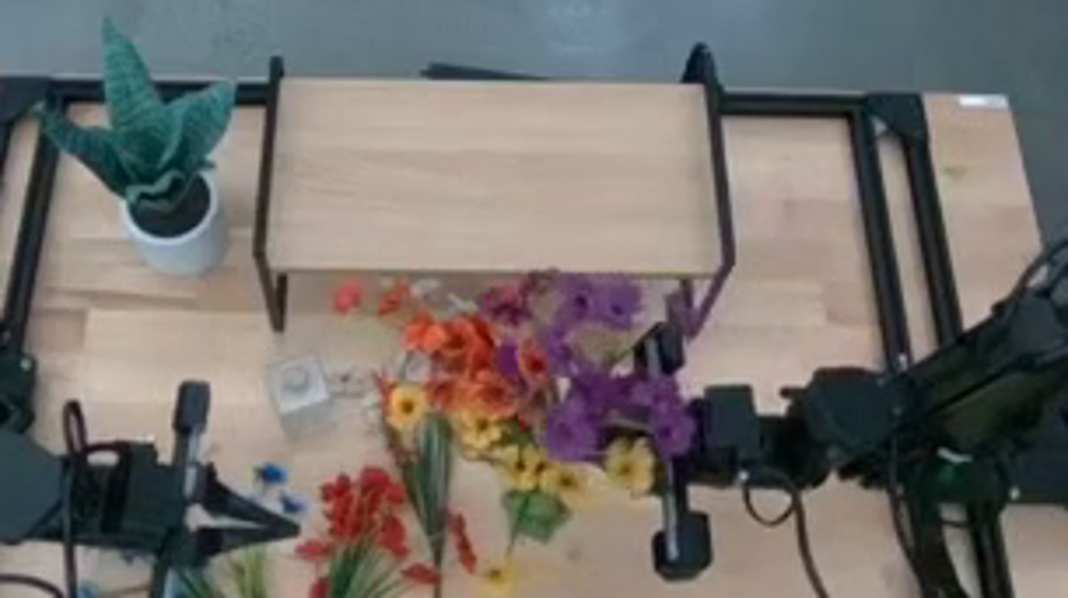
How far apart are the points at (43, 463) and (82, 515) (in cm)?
7.9
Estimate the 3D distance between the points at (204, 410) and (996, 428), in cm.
61.8
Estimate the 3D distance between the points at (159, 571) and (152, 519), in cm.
7.9
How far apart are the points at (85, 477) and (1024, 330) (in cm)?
62.0
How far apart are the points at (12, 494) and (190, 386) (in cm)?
14.5
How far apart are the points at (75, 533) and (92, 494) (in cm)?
2.8
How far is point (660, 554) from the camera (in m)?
0.823
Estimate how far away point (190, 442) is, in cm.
77.4
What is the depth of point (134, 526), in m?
0.687
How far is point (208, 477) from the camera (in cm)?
75.4
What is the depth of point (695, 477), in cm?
81.5
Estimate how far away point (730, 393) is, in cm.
77.2
